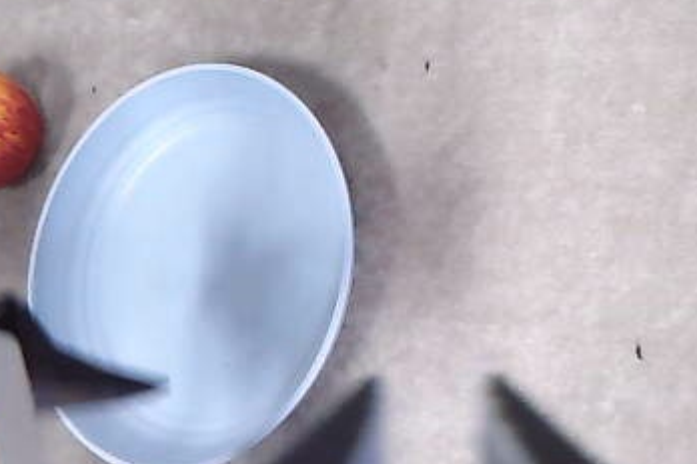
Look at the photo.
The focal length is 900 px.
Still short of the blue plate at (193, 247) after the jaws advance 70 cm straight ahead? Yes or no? no
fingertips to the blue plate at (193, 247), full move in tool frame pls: 12.6 cm left; 10.8 cm down; 31.6 cm forward
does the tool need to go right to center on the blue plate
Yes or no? no
